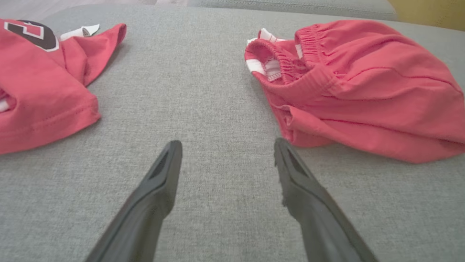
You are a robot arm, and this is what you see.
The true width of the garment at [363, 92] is 16.5 cm.
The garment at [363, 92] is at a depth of 15.9 cm.
